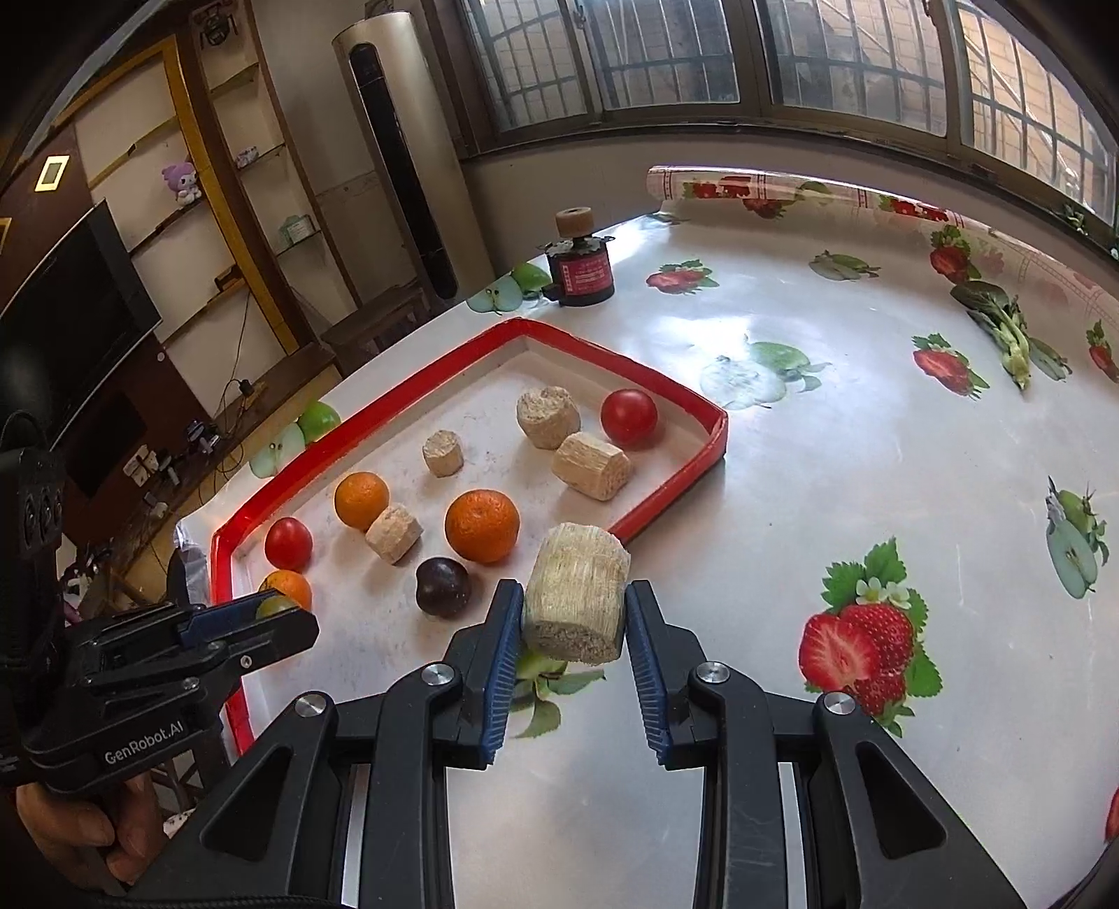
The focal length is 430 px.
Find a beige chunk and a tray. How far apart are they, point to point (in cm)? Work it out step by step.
Beige chunk: at (577, 585), depth ≈ 11.3 cm
Tray: at (375, 635), depth ≈ 19.3 cm
Gap in the image plane ≈ 11.3 cm
Depth gap = 19.3 − 11.3 = 8.0 cm
Total distance = √(gap in the image plane² + depth gap²) = √(11.3² + 8.0²) = 13.8 cm
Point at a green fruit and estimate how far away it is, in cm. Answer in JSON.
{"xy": [320, 418], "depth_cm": 32.3}
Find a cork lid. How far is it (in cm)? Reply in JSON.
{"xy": [573, 222], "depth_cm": 32.8}
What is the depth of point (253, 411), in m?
1.44
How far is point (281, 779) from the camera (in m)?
0.05
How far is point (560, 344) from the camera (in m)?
0.30
